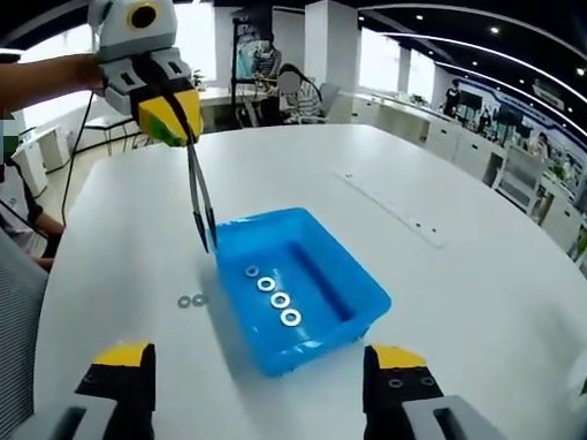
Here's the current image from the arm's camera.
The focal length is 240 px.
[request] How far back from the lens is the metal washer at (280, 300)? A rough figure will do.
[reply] 10 inches.
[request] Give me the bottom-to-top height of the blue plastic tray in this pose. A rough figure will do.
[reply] 2 inches.
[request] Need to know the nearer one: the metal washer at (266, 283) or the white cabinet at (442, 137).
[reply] The metal washer.
